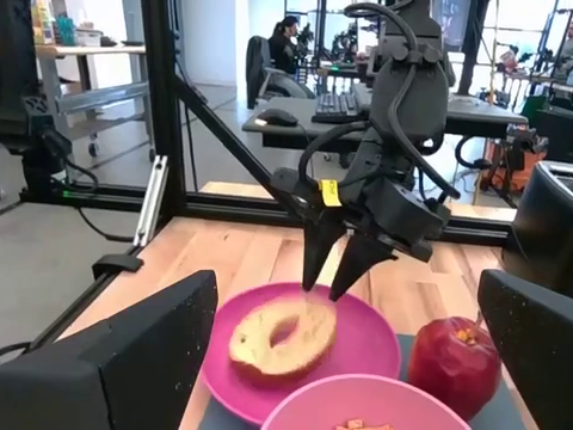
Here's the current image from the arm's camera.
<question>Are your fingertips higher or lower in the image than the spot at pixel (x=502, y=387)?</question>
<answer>higher</answer>
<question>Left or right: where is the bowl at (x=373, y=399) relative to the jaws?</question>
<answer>right</answer>
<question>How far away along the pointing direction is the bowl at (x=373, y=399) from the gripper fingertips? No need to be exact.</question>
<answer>approx. 12 cm</answer>
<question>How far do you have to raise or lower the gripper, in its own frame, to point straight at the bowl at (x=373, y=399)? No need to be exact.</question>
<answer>down: 17 cm</answer>
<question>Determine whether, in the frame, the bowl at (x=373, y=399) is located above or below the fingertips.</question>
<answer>below</answer>
